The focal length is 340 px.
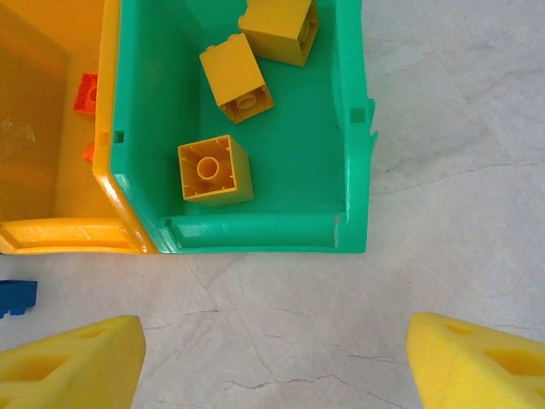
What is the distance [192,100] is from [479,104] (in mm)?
180

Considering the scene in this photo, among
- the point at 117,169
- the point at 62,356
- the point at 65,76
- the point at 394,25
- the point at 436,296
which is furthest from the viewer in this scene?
the point at 65,76

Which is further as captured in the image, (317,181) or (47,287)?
(47,287)

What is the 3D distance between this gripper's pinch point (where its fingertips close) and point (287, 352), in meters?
0.128

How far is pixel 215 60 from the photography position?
0.673ft

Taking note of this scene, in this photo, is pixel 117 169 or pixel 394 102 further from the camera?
pixel 394 102

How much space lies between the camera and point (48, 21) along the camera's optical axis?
0.234m

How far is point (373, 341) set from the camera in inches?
7.74

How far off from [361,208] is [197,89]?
14.8cm

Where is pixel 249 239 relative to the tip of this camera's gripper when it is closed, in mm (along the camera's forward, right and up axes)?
(91, -12, 17)

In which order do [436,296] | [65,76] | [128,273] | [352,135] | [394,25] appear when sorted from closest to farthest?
[352,135] → [436,296] → [394,25] → [128,273] → [65,76]

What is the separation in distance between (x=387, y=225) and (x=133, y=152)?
0.149 metres

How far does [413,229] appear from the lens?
199mm

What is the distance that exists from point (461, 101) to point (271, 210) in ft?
0.441

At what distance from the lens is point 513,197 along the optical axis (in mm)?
188

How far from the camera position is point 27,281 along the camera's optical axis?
260mm

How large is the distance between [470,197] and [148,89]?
0.625 ft

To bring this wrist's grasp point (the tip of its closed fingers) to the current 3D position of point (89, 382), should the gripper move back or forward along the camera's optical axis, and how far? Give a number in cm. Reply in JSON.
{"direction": "back", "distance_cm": 2.5}

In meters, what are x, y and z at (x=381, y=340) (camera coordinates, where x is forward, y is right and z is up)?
(0.195, 0.067, -0.079)

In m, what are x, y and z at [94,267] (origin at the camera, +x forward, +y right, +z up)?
(0.250, -0.131, -0.046)

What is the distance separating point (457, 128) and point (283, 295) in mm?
147

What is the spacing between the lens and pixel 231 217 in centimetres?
17.9

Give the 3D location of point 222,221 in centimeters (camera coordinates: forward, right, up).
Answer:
(18.0, -2.5, -0.9)

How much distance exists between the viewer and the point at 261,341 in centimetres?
21.3

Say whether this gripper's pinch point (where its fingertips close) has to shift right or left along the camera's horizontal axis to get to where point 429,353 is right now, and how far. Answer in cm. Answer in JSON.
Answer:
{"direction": "right", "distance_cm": 3.8}

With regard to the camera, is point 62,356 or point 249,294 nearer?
point 62,356

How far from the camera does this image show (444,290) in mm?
191
